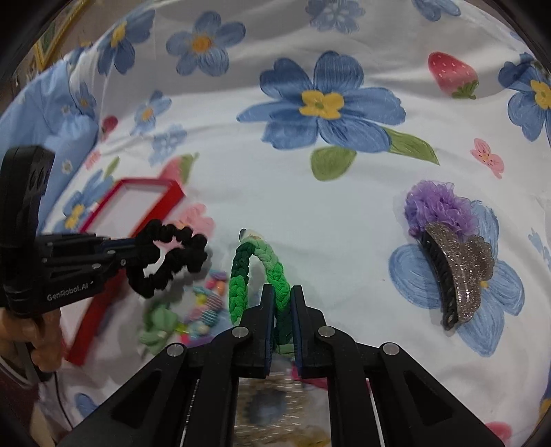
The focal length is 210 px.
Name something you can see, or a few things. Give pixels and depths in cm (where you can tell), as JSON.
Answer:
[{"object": "purple scrunchie", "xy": [436, 207], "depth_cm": 15.8}, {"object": "green scrunchie", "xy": [158, 325], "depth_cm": 15.5}, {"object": "green braided hair band", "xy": [257, 275]}]

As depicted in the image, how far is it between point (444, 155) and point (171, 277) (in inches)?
14.75

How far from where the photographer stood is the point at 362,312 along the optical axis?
14.4cm

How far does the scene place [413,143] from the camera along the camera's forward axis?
239 millimetres

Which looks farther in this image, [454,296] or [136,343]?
[136,343]

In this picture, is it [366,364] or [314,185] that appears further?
[314,185]

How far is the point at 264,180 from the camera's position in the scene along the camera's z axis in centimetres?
24.0

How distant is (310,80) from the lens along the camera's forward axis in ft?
1.052

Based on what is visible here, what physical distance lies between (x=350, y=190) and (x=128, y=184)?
39.4 centimetres

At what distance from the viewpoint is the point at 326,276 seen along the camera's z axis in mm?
166

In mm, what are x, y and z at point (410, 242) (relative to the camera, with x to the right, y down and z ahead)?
(121, 6, 170)

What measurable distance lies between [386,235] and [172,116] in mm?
483

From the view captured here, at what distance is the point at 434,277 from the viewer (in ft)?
0.480

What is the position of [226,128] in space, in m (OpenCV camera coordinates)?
(-0.092, -0.186, 0.324)

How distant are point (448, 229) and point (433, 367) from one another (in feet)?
0.374

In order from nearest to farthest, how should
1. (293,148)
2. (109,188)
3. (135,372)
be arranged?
(135,372)
(293,148)
(109,188)

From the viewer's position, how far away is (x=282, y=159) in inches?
9.97

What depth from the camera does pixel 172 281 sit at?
19.2 centimetres
